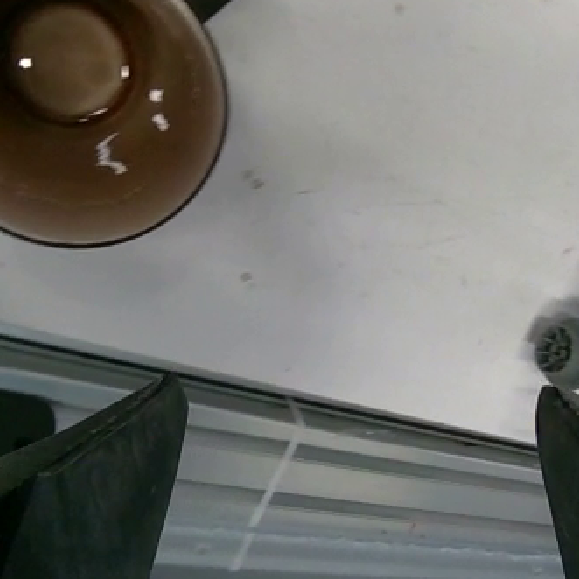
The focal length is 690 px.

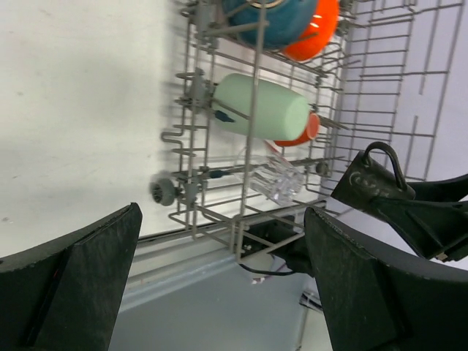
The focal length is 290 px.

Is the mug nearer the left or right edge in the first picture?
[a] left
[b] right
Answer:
[a]
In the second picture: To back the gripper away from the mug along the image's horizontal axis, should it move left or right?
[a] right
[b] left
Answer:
[b]
